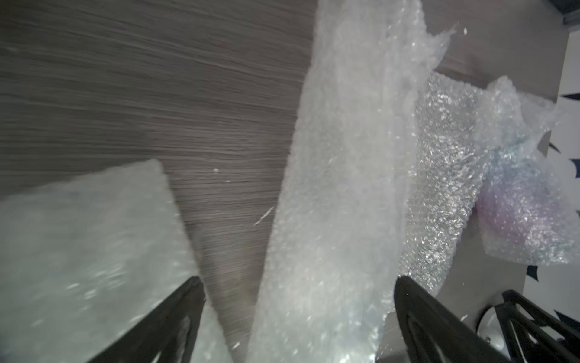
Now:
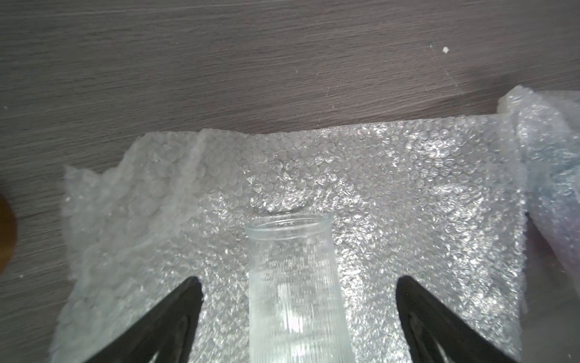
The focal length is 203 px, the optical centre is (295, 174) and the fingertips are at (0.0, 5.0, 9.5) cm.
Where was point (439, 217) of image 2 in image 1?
[431, 161]
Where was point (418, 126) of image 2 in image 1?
[440, 80]
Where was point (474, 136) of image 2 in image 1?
[473, 102]
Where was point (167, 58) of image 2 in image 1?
out of view
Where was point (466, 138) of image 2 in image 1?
[468, 102]
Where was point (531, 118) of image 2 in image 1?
[506, 102]
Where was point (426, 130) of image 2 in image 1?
[445, 85]
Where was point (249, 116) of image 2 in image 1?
out of view
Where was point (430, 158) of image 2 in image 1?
[439, 110]
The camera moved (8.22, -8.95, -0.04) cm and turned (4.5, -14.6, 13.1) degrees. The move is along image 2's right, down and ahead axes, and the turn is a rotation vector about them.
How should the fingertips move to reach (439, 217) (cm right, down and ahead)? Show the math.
In image 1: (431, 161)
Lens distortion: small
With the camera's turn undone = (431, 161) rotated by (-4.5, 14.6, -13.1) degrees = (514, 131)
Shift in y = 131 - 217 = -86 px
Pixels from centre = 131 - 174 = -43 px
Depth = (focal length · move down - pixels from centre · move ahead) / shift = (203 · (-8.95) - (-43) · (-0.04)) / (-86) = (-1816.85 - 1.72) / (-86) = -1818.57 / (-86) = 21.1 cm
Right of the camera ≈ 15.0 cm
Down from the camera ≈ 4.3 cm
From the fingertips = (right, down, depth) - fingertips = (15.0, 4.3, 21.1) - (0.0, 5.0, 9.5) = (15.0, -0.7, 11.6) cm
Between the fingers? no
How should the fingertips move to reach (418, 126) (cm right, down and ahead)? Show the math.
In image 1: (440, 80)
Lens distortion: small
With the camera's turn undone = (440, 80) rotated by (-4.5, 14.6, -13.1) degrees = (496, 37)
Shift in y = 37 - 126 = -89 px
Pixels from centre = 37 - 174 = -137 px
Depth = (focal length · move down - pixels from centre · move ahead) / shift = (203 · (-8.95) - (-137) · (-0.04)) / (-89) = (-1816.85 - 5.48) / (-89) = -1822.33 / (-89) = 20.5 cm
Right of the camera ≈ 12.3 cm
Down from the camera ≈ -4.5 cm
From the fingertips = (right, down, depth) - fingertips = (12.3, -4.5, 20.5) - (0.0, 5.0, 9.5) = (12.3, -9.5, 11.0) cm
Between the fingers? no
